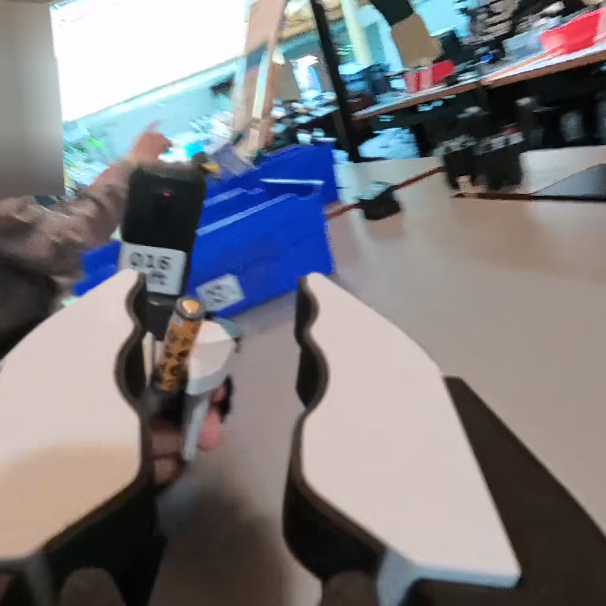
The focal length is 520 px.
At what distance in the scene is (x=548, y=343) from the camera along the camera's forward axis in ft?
1.158

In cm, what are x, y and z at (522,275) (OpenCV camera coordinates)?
(17.2, -2.2, 45.4)

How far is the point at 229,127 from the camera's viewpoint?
1531 millimetres

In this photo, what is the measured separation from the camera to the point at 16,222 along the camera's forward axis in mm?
927

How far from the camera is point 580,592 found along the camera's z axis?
0.220 ft

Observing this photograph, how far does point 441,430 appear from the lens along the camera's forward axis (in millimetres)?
87

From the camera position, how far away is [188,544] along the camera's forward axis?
264 mm

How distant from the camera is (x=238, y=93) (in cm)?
147.4

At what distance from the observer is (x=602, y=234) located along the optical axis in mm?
482

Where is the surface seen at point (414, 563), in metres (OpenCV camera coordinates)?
(0.013, 0.032, 0.066)

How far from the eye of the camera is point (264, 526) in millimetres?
263
